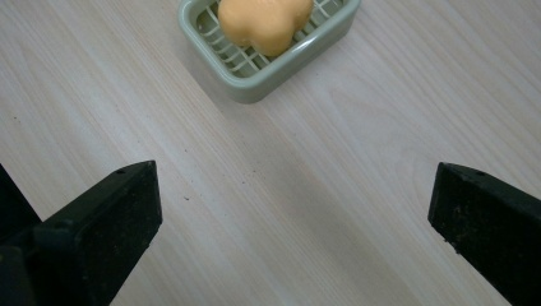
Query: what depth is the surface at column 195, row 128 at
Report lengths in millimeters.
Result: 220
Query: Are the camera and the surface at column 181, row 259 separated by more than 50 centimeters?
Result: no
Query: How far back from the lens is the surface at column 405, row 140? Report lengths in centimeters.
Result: 21.8
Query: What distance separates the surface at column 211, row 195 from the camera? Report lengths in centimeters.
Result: 21.4
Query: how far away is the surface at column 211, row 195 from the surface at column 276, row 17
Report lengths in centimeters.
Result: 13.4
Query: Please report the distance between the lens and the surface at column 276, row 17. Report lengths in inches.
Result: 6.8
